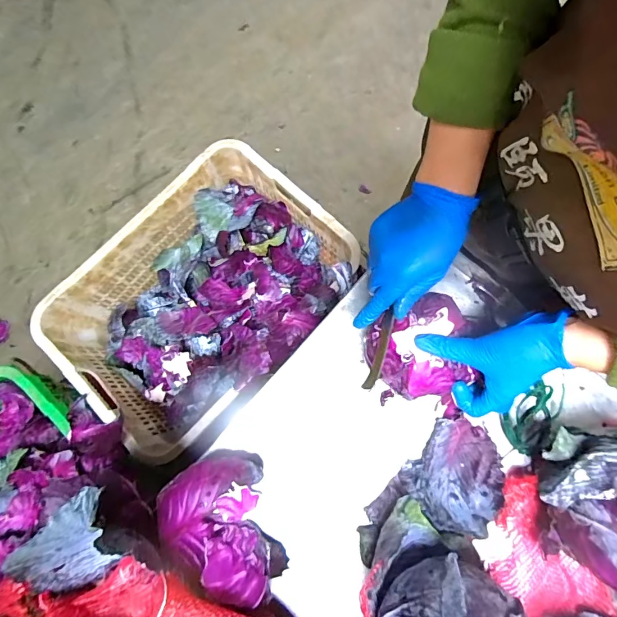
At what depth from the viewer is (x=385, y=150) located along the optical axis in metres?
1.518

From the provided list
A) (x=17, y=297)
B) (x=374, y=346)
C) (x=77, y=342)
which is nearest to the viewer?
(x=374, y=346)

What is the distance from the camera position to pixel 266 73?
62.61 inches

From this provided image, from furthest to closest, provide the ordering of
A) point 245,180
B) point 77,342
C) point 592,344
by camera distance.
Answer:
point 245,180, point 77,342, point 592,344

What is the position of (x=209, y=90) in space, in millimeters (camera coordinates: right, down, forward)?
(-382, -838, 1529)

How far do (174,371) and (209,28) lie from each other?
1419 millimetres

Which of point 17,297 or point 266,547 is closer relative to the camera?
point 266,547

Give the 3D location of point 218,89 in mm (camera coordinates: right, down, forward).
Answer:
(-349, -848, 1540)

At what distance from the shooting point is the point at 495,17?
1.003ft

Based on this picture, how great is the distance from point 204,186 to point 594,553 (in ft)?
2.949

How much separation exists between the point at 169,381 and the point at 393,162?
114.5 cm

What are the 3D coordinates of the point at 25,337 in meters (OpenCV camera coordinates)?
(-0.983, 0.100, 1.378)

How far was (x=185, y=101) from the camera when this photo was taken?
1521mm

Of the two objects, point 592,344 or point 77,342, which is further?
point 77,342

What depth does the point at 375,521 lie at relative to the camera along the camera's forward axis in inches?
19.26

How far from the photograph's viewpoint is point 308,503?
0.689 meters

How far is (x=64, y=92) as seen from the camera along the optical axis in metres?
1.625

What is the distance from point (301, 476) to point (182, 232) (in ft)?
2.070

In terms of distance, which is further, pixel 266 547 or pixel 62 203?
pixel 62 203

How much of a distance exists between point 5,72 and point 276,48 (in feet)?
3.742

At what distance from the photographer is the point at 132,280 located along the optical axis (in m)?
0.957

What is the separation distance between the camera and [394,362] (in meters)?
0.424

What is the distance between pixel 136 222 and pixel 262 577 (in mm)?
689
